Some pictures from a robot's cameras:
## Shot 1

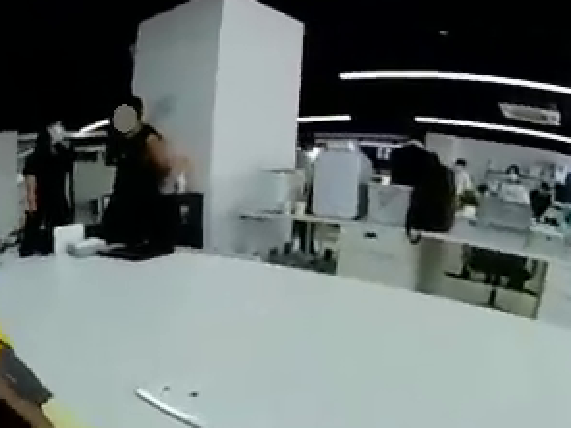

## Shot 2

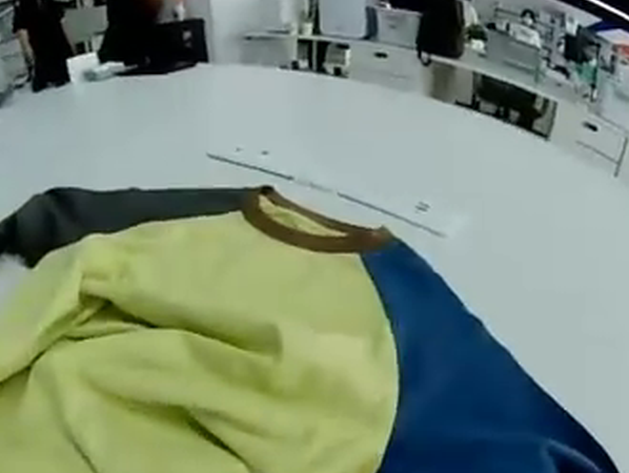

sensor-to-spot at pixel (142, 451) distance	0.16 meters
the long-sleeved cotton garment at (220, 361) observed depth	0.20 meters
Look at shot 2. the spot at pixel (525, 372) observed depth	0.24 meters
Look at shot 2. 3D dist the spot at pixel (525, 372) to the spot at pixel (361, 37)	2.37 meters
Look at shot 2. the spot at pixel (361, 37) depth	2.22 meters
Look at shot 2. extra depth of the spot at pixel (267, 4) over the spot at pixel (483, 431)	2.15 meters
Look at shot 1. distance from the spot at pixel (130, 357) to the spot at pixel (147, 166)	2.62 meters
